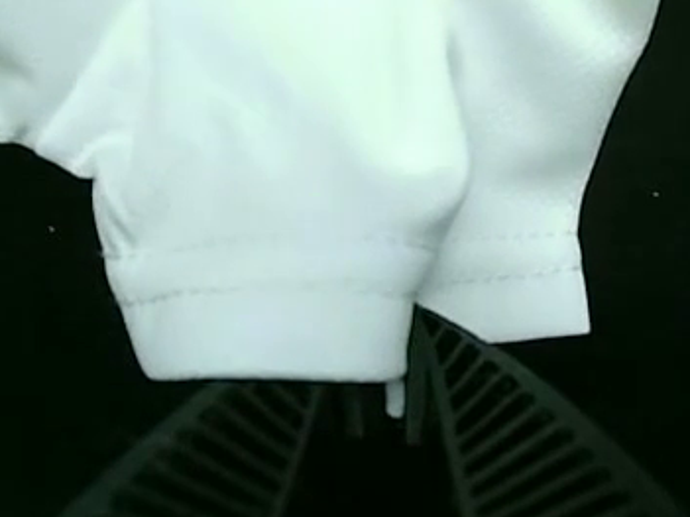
Work out how much farther the surface at 663,134 lies from the camera than the surface at 280,447 does. Use a full sentence.
Answer:
How much farther the surface at 663,134 is than the surface at 280,447 from the camera: 5.8 cm.
Work out how much farther the surface at 77,287 lies from the camera than the surface at 209,470 does. Use a full sentence.
Answer:
How much farther the surface at 77,287 is than the surface at 209,470 from the camera: 8.2 cm.
Work out how much farther the surface at 606,264 lies from the camera than the surface at 236,512 does. Use a full sentence.
Answer:
How much farther the surface at 606,264 is than the surface at 236,512 from the camera: 7.8 cm.
If I'm looking through this camera, how far away is the surface at 635,407? Tell me briefly.
Answer:
The camera depth at the surface at 635,407 is 18.5 cm.
What's the distance between the surface at 209,470 and the surface at 635,407? Use a full sentence.
Answer:
The surface at 209,470 and the surface at 635,407 sit about 11.4 cm from each other.
how far is the surface at 663,134 from the surface at 77,287 in real life
Reply in plain English.
Answer:
Straight-line distance, the surface at 77,287 to the surface at 663,134: 11.7 cm.
What's the distance between the surface at 236,512 and the surface at 606,264? Use a full sentence.
Answer:
The distance from the surface at 236,512 to the surface at 606,264 is 10.3 cm.
